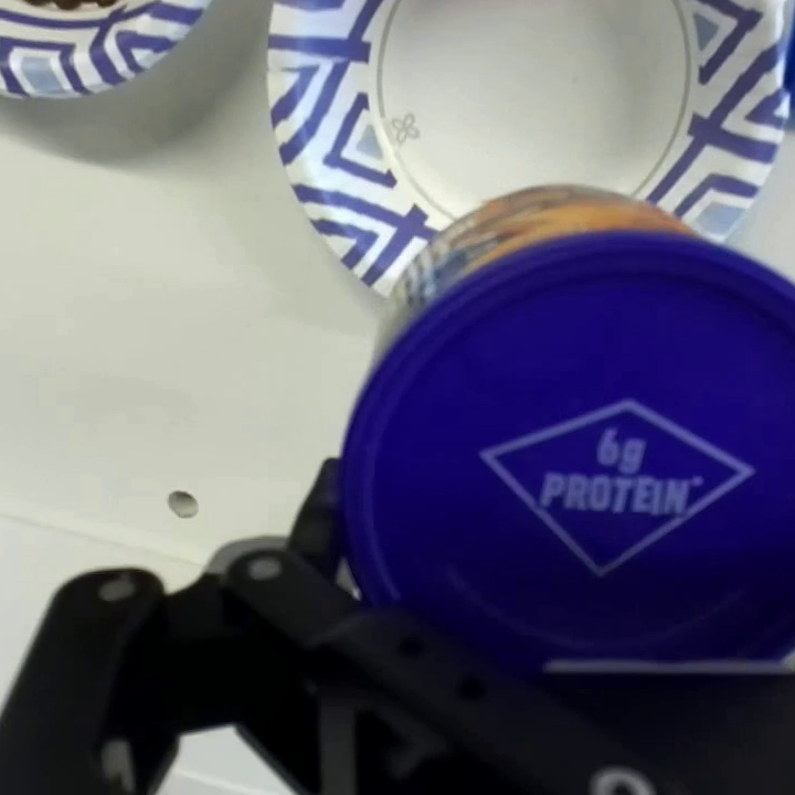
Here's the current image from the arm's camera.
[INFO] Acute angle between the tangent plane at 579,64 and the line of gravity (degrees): 89°
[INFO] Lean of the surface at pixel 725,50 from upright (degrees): 28°
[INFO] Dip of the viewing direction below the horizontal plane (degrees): 63°
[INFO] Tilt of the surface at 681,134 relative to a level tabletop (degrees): 45°
